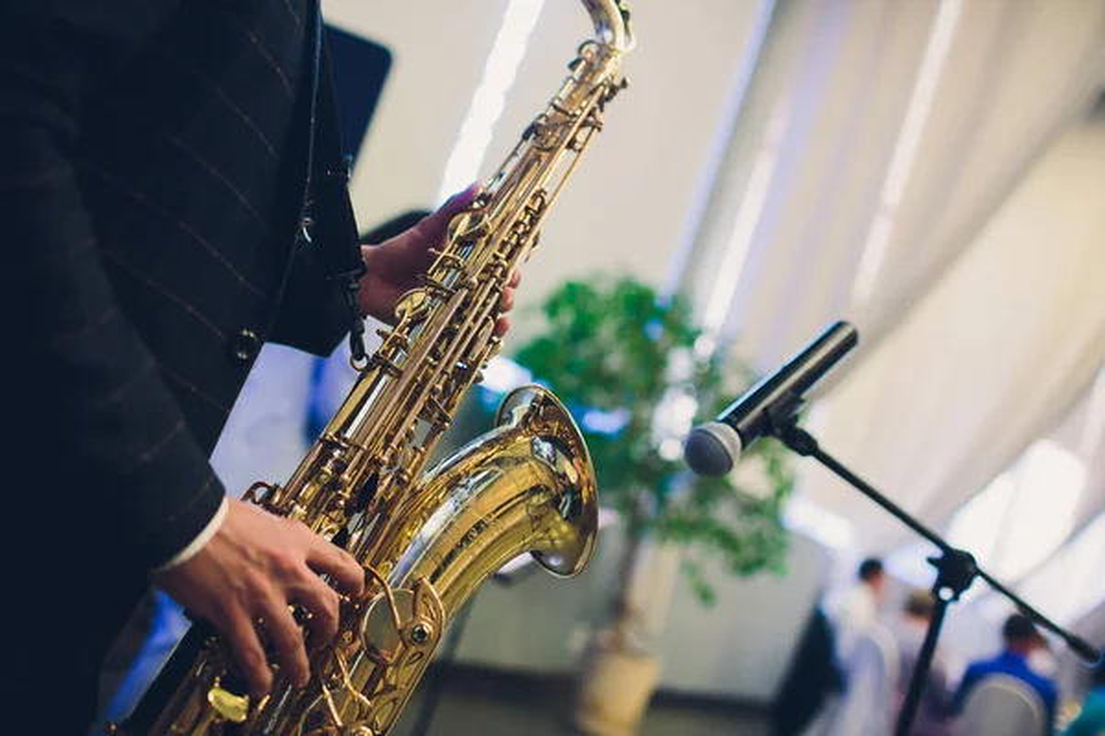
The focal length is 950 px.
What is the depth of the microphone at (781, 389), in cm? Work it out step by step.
Edge pixels: (688, 467), (858, 339)
Physical size across the view: about 38.2 cm
Size in pixels = sqrt((858 - 688)^2 + (467 - 339)^2) = 213 px
Distance from the camera = focal length * physical size / size in pixels = 950 * 38.2 / 213 = 170.4 cm
